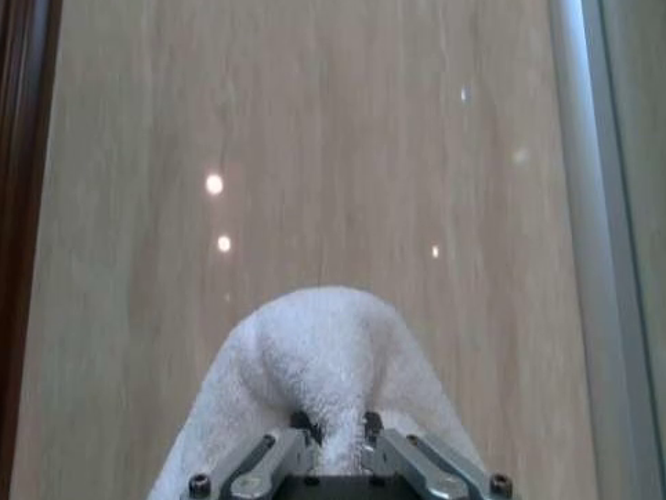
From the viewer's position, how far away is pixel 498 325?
0.388 metres

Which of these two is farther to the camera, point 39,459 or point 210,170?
point 210,170

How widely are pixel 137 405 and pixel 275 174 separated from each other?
174 mm

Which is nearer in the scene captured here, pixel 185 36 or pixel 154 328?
pixel 154 328

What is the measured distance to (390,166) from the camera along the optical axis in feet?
1.313

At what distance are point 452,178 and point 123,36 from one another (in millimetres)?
299

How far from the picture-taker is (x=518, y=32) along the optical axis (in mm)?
455

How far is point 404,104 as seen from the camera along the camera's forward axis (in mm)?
415

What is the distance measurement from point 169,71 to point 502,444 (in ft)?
1.190

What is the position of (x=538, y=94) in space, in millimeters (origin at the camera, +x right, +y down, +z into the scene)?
(197, -112, 444)

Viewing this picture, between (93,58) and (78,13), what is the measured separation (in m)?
0.035

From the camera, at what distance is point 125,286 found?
0.333 m

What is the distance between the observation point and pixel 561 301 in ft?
1.319

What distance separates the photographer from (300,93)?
39.7 cm

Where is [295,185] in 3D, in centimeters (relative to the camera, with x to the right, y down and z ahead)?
(-3.3, -4.0, 37.9)

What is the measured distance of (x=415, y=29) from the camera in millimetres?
434

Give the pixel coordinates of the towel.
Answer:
[314, 345]
